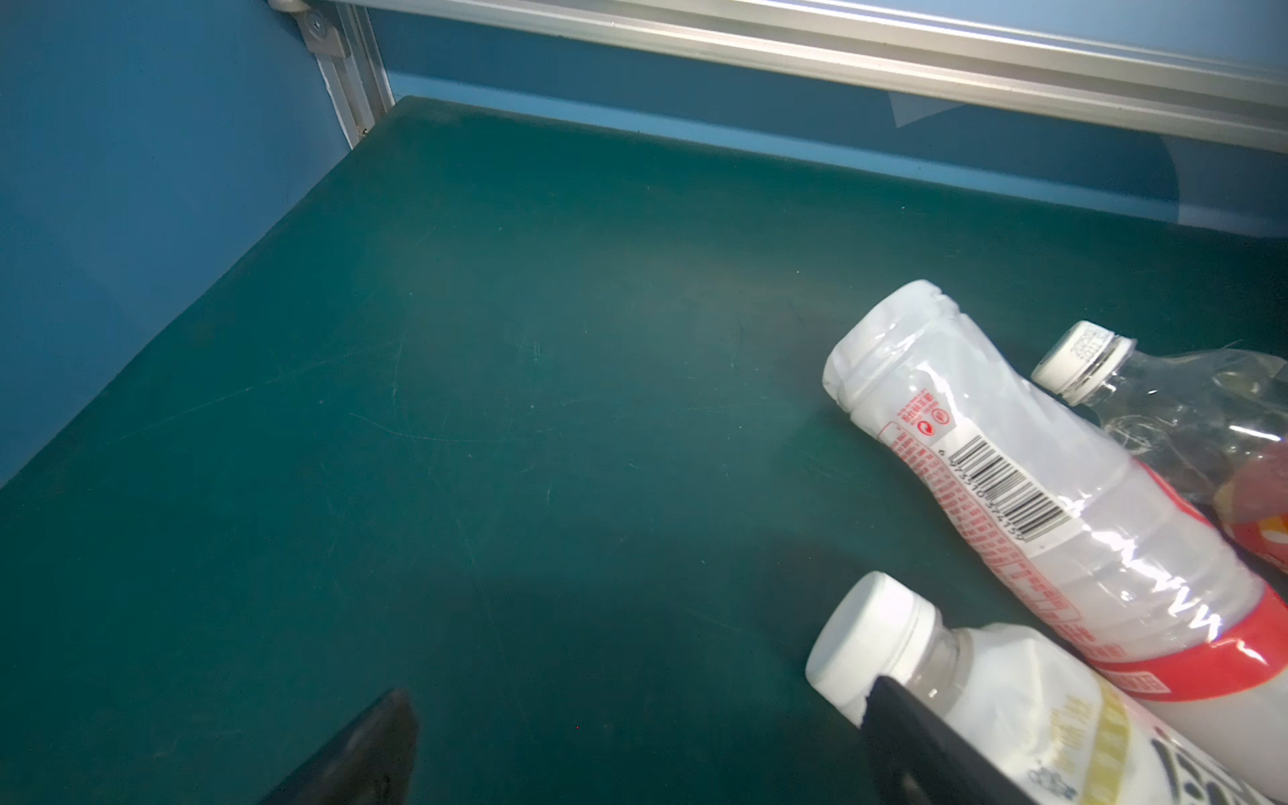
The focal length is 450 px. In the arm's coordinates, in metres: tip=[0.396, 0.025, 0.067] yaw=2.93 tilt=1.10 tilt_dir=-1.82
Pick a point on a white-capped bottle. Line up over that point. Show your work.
White-capped bottle: pixel (1102, 549)
Spot straight below the gripper: (618, 723)
Offset right in the image ≈ 0.146 m
Offset up in the image ≈ 0.039 m
Image right, in the arm's axes = (cos(yaw), sin(yaw)) = (cos(2.93), sin(2.93)) = (-0.978, 0.210)
Image up, in the arm's axes = (-sin(yaw), cos(yaw)) = (-0.210, -0.978)
Move = offset right * image right + offset up * image up = 0.146 * (-0.978, 0.210) + 0.039 * (-0.210, -0.978) = (-0.151, -0.007) m
Target = tip + move = (0.396, 0.025) + (-0.151, -0.007) = (0.245, 0.018) m
Distance to move = sqrt((-0.151)^2 + (-0.007)^2) = 0.151 m
Lined up before the move (within 0.02 m)? 0.151 >= 0.02, so no
